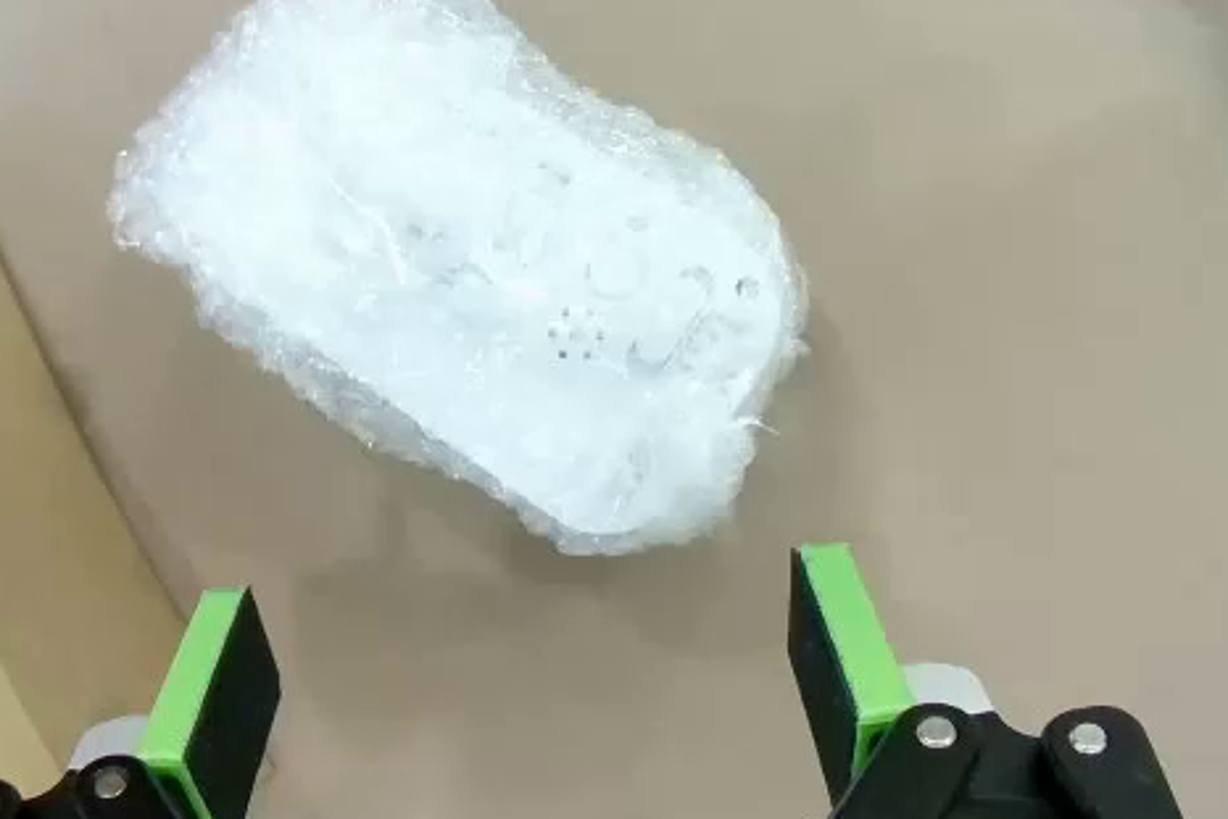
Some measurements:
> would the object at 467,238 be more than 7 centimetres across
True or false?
True
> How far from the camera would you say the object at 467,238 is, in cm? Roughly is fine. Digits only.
19
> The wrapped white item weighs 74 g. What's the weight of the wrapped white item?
The wrapped white item weighs 74 g.
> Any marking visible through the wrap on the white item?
Yes, there's a small cluster of dark dots, like little holes, showing through the plastic.
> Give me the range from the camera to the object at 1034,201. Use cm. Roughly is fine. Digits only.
23
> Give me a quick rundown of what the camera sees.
A white item wrapped in clear plastic lies on a plain brown surface, toward the upper left. Two gripper fingers with green edges and black pads are open below it, and nothing is held between them. A lighter tan strip runs down the left edge.
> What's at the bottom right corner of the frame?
a black gripper linkage with a green-edged finger
